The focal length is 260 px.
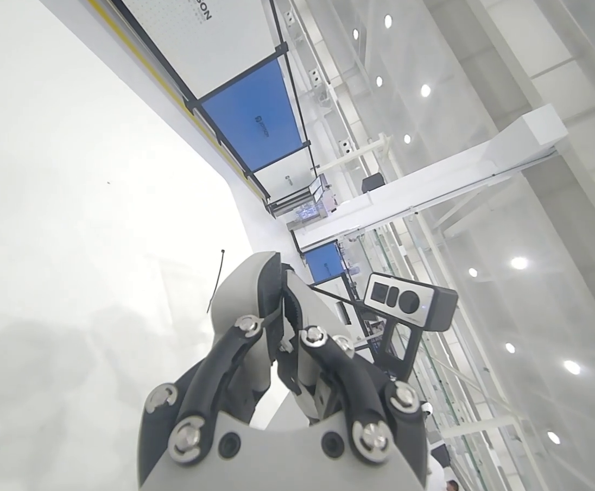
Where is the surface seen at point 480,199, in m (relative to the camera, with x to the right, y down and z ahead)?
(2.486, -0.614, 3.606)

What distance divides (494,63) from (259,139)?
257.6cm

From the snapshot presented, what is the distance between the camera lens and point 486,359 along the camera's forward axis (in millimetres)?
4144

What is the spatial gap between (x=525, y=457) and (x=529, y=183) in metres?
4.09

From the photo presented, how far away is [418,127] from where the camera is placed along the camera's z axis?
13.374 feet

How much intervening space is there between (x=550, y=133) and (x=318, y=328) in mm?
3190

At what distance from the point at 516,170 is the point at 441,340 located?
337.9cm

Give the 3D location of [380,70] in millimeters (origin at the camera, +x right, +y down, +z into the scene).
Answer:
(1369, -2912, 4504)

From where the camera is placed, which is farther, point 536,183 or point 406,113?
point 406,113

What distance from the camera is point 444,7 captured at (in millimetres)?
3140

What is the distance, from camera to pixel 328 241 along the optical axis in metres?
3.92

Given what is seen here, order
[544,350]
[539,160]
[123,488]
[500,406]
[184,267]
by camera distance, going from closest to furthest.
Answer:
[123,488]
[184,267]
[539,160]
[544,350]
[500,406]

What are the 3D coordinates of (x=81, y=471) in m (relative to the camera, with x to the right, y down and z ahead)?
(-0.143, 0.148, 0.133)

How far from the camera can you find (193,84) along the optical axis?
203.8 cm

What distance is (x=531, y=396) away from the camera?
3467mm

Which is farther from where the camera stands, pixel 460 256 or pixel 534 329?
pixel 460 256

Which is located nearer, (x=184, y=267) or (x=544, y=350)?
(x=184, y=267)

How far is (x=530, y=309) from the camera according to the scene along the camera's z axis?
3.27m

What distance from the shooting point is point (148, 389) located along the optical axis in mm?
210

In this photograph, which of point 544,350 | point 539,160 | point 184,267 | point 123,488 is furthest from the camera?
point 544,350

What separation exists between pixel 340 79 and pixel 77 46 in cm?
556.7

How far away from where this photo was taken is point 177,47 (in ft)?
5.81

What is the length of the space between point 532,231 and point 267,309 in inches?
157.34
